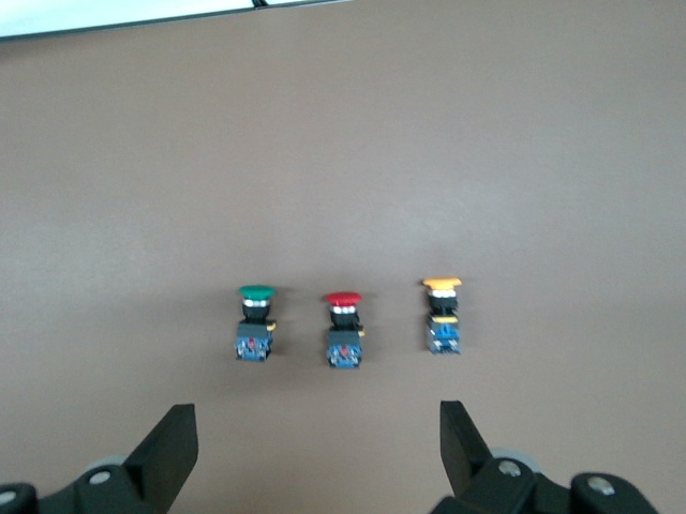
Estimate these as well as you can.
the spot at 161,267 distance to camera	18.6 inches
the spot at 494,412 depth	18.0 inches
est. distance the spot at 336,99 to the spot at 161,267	10.8 inches
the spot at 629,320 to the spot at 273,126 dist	17.5 inches
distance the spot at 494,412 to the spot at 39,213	22.4 inches
